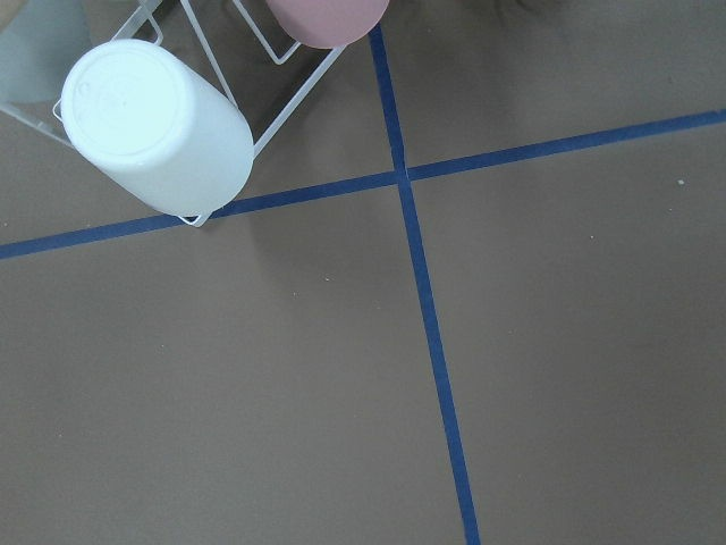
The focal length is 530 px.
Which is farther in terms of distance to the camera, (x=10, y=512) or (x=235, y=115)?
(x=10, y=512)

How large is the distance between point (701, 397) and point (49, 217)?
48.7cm

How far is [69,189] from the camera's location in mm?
383

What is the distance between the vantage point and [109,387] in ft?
1.241

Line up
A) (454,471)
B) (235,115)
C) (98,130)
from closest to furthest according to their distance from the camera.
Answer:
1. (98,130)
2. (235,115)
3. (454,471)

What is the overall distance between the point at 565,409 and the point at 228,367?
0.794 ft

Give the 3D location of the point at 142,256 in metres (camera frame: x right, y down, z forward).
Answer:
(-0.160, -0.014, 0.381)

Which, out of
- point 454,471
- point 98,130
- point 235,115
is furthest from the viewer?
point 454,471

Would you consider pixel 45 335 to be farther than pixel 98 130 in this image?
Yes

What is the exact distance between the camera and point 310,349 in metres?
0.378

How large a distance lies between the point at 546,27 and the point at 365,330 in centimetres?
25.6

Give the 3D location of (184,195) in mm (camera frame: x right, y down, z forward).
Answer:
(-90, -40, 264)

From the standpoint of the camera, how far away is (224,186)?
27.7cm

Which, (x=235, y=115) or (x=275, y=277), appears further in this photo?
(x=275, y=277)

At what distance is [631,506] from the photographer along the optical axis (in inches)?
14.68

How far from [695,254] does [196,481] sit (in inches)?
15.44

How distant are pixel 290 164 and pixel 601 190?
22.5 centimetres

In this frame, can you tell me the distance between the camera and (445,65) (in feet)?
1.258

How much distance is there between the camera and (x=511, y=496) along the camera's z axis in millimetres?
374

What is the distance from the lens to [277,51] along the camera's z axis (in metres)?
0.384

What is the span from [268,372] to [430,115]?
219mm

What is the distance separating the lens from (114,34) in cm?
38.6

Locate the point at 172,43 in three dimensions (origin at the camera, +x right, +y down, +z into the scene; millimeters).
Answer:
(-139, -170, 385)
